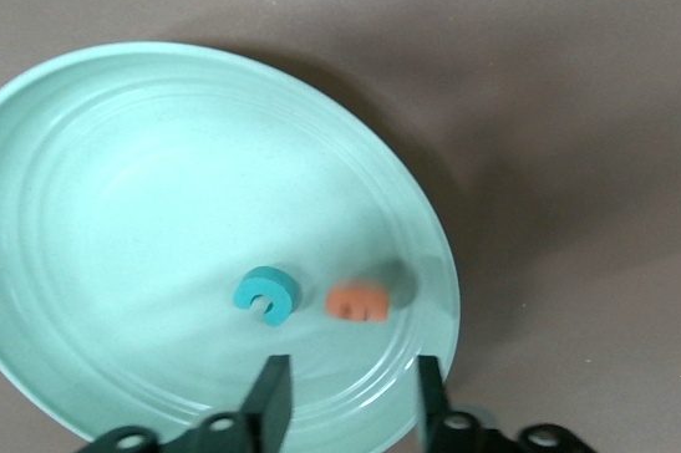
- end effector tip to the plate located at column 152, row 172 distance: 107 millimetres
